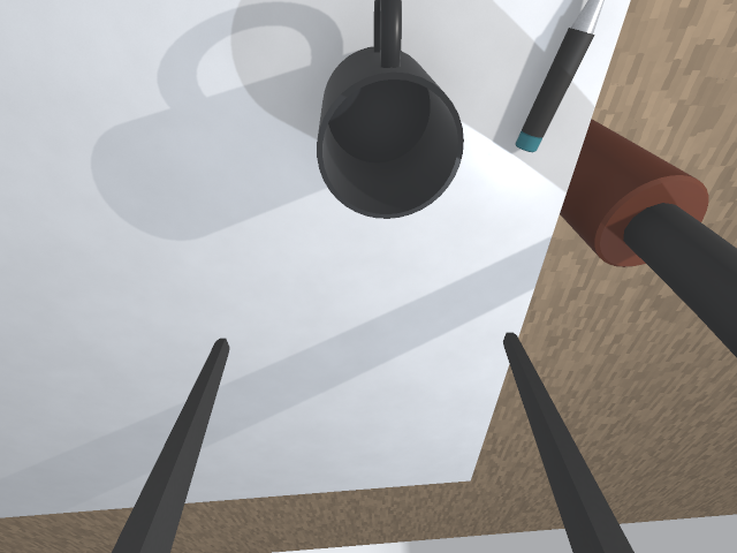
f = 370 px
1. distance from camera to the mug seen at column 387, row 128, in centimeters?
26.3 centimeters.
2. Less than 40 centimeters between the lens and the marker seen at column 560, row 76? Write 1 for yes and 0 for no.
1
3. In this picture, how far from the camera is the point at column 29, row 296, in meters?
0.344 meters.
